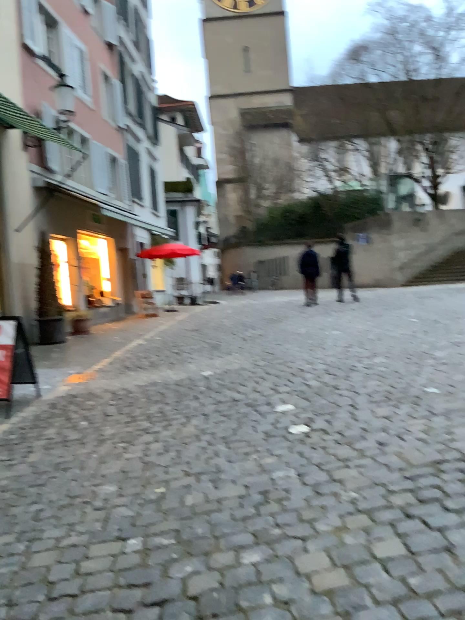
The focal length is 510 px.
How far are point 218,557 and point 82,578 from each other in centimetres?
61

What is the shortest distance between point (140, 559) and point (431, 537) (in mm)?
1306

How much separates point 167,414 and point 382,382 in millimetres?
1931

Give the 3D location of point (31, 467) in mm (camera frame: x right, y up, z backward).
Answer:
(-1437, -1180, -3684)

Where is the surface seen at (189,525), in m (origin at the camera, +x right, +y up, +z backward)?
(-0.22, -1.13, -2.61)

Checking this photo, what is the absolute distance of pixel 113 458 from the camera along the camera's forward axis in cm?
368

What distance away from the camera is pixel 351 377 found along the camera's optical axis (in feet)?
16.0

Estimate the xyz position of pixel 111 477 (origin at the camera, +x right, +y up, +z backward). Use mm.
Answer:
(-783, -1135, -3346)

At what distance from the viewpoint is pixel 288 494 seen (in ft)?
9.11

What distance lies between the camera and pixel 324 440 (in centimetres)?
344

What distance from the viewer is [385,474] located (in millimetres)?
2848

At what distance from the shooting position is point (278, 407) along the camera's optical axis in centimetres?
430

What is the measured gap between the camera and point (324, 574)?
2.07 m

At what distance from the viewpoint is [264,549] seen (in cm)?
230

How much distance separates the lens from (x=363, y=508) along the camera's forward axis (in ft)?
8.28
